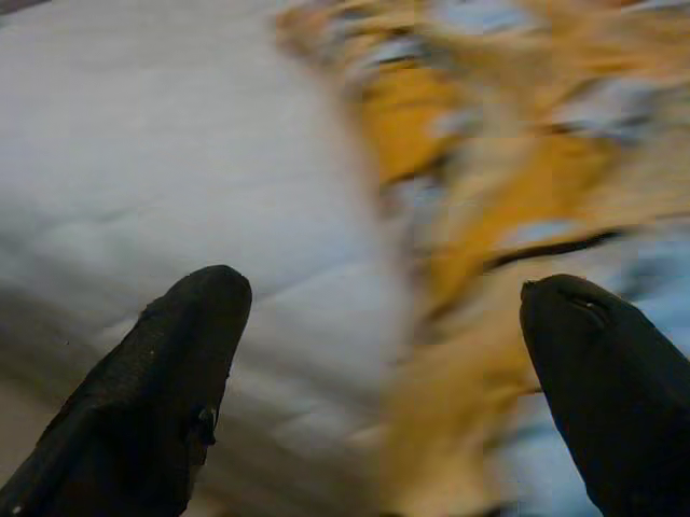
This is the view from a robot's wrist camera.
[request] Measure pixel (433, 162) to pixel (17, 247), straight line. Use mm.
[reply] 411
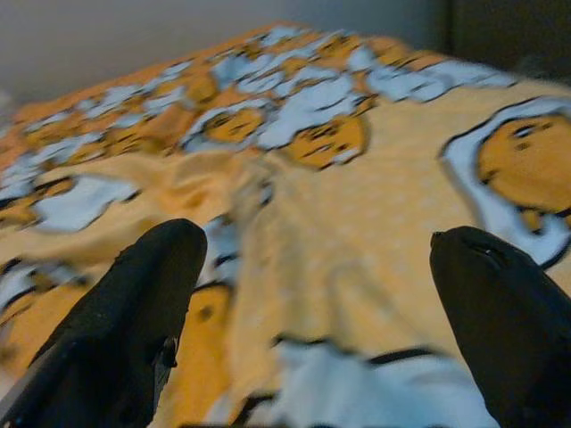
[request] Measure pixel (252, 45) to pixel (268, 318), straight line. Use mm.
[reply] 932
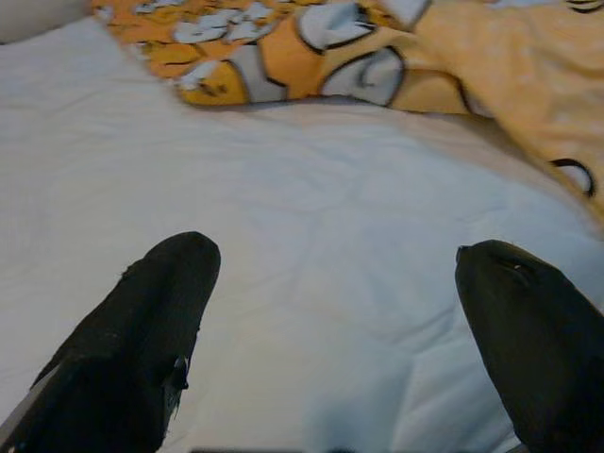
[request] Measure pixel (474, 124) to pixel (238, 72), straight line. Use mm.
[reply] 262
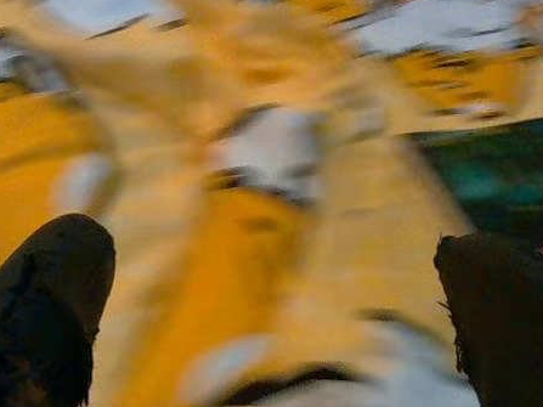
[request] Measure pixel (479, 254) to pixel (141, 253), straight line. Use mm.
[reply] 156
